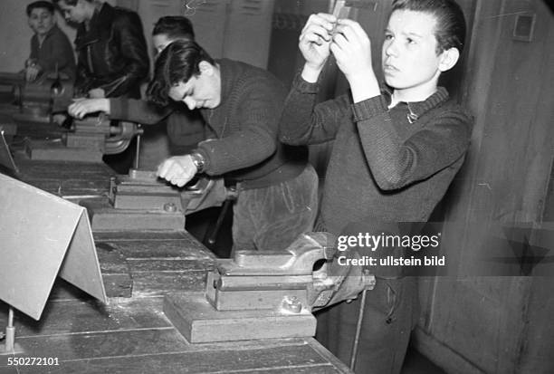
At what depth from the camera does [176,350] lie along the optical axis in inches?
48.9

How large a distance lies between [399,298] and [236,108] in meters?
1.15

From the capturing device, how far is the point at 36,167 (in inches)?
108

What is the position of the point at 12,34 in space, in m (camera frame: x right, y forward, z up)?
(-2.13, 5.96, 1.22)

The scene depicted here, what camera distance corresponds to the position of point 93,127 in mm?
3279

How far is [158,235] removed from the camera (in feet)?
6.54

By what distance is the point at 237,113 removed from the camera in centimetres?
254

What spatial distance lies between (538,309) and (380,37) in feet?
4.08

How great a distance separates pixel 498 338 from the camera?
9.52 feet

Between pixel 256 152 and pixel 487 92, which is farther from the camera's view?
pixel 487 92

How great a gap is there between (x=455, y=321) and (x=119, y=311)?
2.08 metres

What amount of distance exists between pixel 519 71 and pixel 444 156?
145 cm

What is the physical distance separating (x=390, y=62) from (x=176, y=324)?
0.68 m

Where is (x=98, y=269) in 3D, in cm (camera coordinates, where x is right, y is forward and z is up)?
(-28, 115, -13)

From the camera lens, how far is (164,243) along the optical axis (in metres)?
1.92

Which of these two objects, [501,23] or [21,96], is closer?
[501,23]

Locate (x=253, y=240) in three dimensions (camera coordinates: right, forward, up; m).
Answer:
(-0.09, 2.89, -0.21)

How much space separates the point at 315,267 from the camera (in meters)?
1.63

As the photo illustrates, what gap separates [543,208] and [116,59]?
271 cm

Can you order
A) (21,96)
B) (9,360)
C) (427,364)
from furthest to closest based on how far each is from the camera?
(21,96)
(427,364)
(9,360)

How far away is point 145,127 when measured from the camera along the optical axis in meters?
5.41

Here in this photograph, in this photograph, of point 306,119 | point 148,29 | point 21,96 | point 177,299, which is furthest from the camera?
point 148,29

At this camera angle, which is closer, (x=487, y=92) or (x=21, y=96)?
(x=487, y=92)
